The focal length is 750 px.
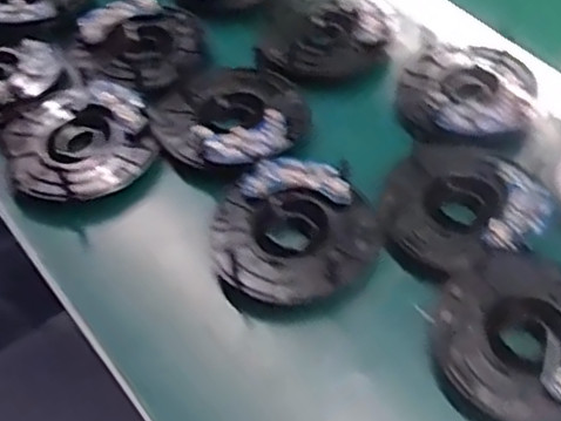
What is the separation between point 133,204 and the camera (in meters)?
0.510

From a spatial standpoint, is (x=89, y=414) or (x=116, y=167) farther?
(x=89, y=414)

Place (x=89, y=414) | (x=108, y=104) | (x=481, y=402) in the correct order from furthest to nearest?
(x=89, y=414)
(x=108, y=104)
(x=481, y=402)

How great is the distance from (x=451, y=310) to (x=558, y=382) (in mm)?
69

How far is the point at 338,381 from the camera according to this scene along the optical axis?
1.379ft

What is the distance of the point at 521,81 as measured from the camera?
0.538 m

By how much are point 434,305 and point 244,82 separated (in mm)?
225

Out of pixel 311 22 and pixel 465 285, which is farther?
pixel 311 22

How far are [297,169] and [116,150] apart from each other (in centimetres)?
12.6

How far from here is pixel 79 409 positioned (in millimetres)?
808

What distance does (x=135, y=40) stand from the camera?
59.1cm

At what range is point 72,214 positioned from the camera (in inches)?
19.99

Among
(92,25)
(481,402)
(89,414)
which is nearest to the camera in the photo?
(481,402)

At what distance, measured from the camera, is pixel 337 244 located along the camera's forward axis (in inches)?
17.89

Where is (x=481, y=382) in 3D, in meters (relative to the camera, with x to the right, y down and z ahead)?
(0.106, 0.091, 0.385)

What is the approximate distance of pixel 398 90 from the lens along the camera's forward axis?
1.823 feet

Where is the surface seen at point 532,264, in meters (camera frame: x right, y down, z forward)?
(0.147, 0.032, 0.427)

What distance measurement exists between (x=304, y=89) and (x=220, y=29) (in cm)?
9.5

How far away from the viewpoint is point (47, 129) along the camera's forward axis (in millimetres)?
536

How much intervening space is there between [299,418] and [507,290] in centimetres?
13.9

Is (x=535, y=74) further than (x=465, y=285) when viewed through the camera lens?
Yes

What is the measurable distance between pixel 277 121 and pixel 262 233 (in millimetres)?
87

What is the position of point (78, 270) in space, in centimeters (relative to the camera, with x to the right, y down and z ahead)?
(-13.1, 3.9, 49.7)
